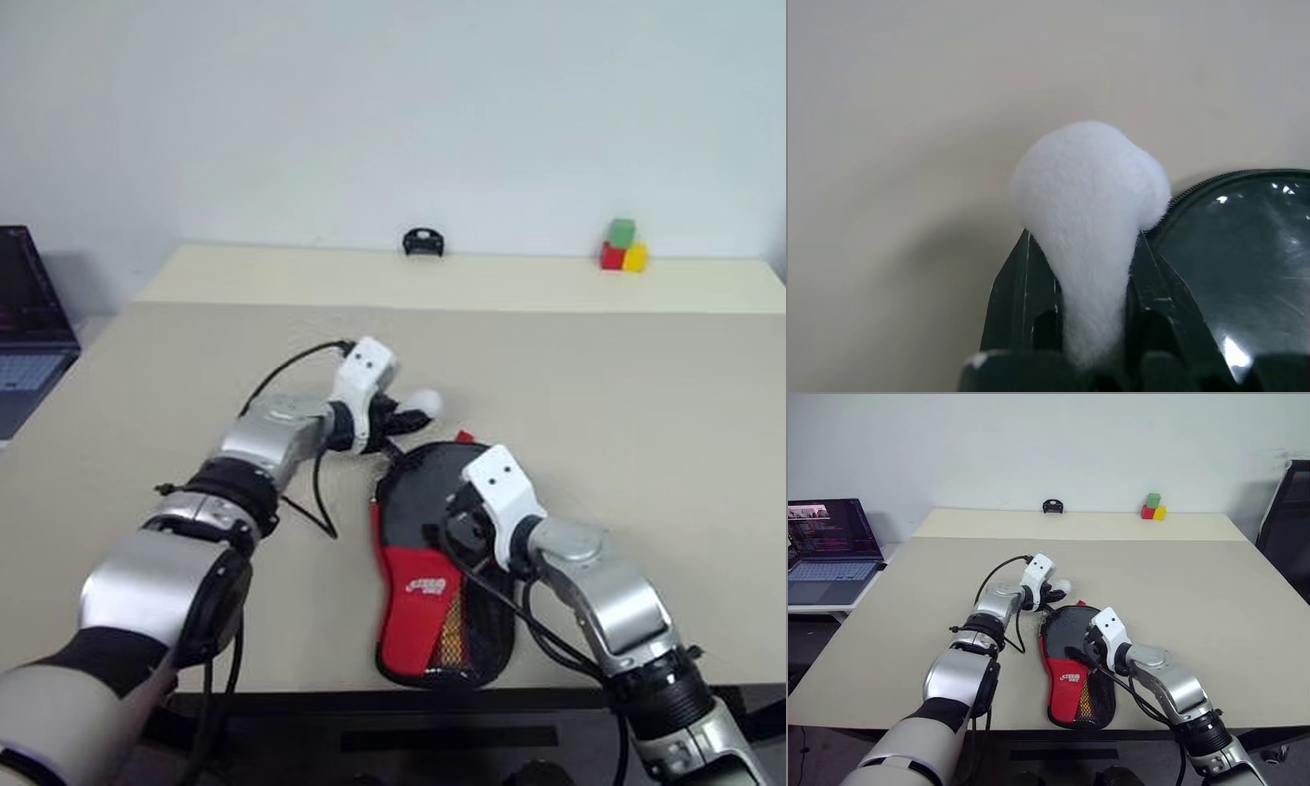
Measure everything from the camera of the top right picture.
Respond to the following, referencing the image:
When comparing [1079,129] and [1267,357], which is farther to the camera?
[1079,129]

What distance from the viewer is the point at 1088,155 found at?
0.228 feet

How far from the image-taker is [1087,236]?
0.208 feet

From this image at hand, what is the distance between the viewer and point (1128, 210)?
0.067 metres

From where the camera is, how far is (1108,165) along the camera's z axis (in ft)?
0.223

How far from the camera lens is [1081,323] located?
6.2 cm

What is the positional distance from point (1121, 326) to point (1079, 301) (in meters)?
0.010

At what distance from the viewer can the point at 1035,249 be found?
68 millimetres

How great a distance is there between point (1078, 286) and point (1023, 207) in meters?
0.022

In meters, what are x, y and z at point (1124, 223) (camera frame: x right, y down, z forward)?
(0.015, 0.005, 0.065)

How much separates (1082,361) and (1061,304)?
0.54 inches

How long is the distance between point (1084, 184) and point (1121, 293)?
0.023 metres

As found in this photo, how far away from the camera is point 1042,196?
69 millimetres

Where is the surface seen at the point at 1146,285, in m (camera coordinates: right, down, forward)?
(0.019, 0.017, 0.061)

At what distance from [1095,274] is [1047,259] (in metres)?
0.011

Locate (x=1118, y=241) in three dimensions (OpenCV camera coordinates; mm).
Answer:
(14, 8, 64)

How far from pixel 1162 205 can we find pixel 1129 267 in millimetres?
24

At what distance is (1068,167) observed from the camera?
69 mm

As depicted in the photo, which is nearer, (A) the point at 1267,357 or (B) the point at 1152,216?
(A) the point at 1267,357

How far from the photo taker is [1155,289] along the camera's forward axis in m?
0.061
